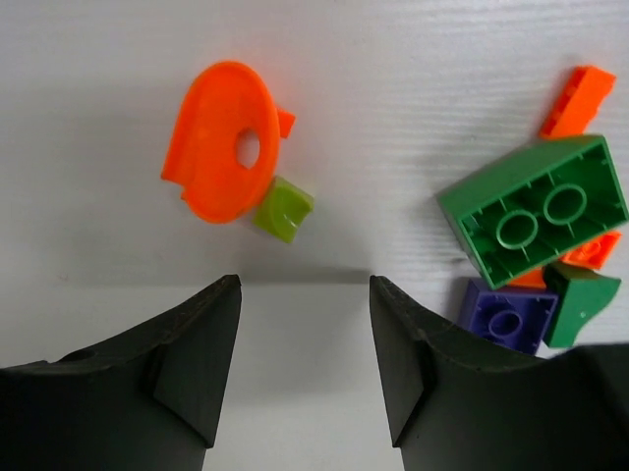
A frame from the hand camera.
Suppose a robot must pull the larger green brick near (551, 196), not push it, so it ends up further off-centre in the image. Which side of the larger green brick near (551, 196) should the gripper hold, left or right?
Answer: right
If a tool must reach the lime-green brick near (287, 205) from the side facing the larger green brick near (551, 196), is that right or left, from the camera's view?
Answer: right
